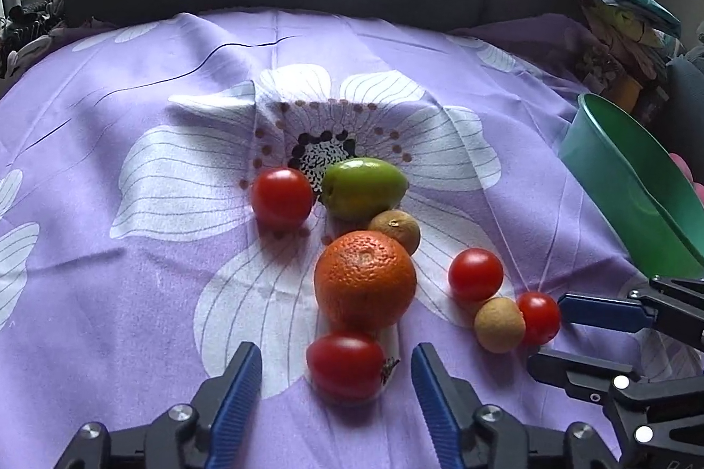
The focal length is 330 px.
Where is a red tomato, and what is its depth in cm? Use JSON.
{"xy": [283, 196], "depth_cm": 14.9}
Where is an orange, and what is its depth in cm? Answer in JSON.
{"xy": [366, 280], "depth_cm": 11.8}
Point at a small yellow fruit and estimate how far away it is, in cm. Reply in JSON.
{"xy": [499, 323], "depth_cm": 13.3}
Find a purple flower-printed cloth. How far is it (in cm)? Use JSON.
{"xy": [93, 263], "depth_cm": 11.0}
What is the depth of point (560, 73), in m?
0.437
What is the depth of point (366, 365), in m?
0.114
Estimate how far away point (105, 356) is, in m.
0.091
